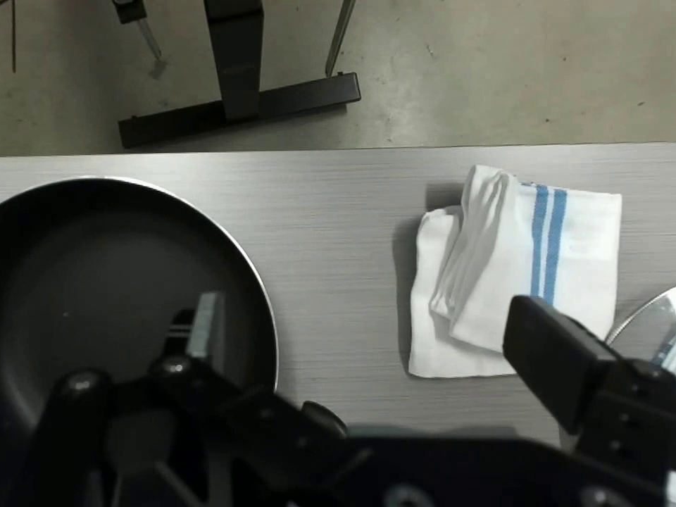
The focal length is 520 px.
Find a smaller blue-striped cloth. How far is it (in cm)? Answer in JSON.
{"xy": [536, 247], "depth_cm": 44.0}
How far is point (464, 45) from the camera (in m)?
1.440
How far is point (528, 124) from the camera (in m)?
1.428
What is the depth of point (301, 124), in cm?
142.7
